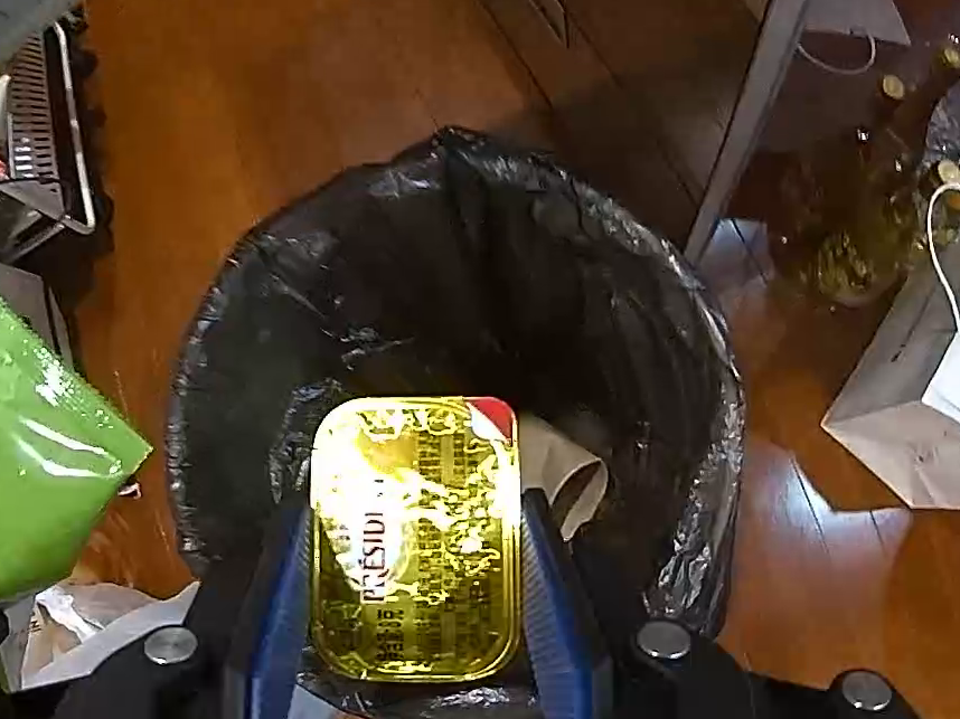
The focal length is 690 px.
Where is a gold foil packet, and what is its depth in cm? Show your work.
Position in the image: (414, 483)
Edges: (416, 397), (416, 681)
Apparent span = 681 - 397 = 284 px
Actual span ≈ 4.9 cm
Depth = focal length · actual span / apparent span = 690 · 4.9 / 284 = 11.9 cm
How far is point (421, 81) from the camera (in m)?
0.909
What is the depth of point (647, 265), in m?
0.305
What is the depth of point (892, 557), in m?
0.663
